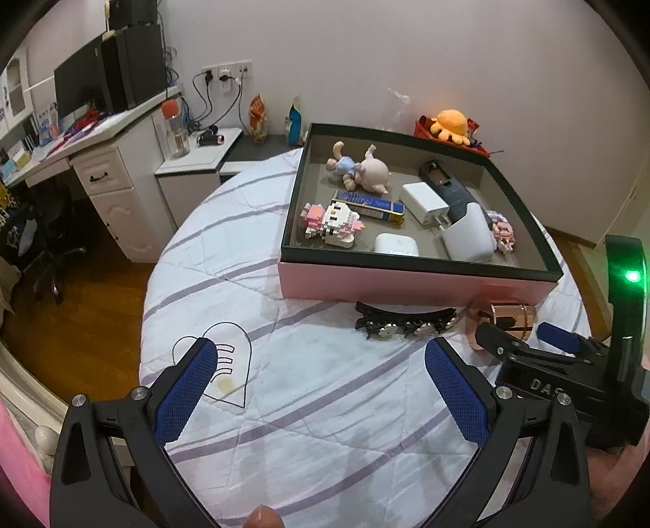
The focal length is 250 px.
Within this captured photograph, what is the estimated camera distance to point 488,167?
0.981 feet

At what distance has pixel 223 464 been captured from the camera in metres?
0.119

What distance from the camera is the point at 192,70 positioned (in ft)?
2.549

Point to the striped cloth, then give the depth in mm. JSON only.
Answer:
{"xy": [325, 427], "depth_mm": 141}

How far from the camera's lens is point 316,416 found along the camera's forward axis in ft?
0.479

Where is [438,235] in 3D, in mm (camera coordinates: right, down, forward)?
(134, -36, 255)

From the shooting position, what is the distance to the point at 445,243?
237 mm

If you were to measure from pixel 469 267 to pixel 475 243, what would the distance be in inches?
1.95

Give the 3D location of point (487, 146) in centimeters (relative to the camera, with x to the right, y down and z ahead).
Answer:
(92.0, -65.9, 102.1)

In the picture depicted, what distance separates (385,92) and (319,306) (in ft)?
3.644

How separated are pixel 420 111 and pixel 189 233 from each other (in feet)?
3.827

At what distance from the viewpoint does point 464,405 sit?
6.6cm

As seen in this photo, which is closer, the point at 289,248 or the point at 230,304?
the point at 289,248

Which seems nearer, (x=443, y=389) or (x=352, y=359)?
(x=443, y=389)

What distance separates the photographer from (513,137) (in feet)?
3.072

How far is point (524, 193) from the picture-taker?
1.219 metres

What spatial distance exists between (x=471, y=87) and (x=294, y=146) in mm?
919

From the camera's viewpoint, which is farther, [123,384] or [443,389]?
[123,384]
